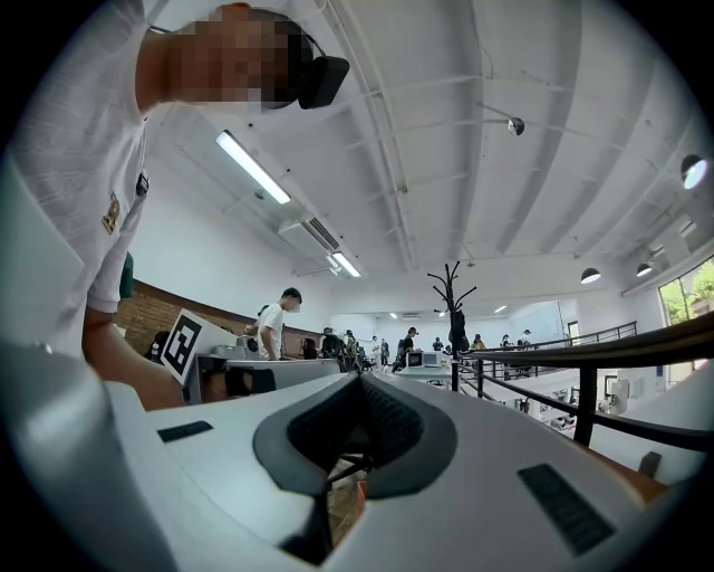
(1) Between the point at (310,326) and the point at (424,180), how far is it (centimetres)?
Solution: 510.5 cm
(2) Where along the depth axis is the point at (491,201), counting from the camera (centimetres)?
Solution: 299.2 cm
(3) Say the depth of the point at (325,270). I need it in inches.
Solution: 190.2 in
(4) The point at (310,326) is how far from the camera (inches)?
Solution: 211.7 in
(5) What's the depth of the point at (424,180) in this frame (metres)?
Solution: 2.802 m
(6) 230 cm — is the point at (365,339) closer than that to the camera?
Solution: nope
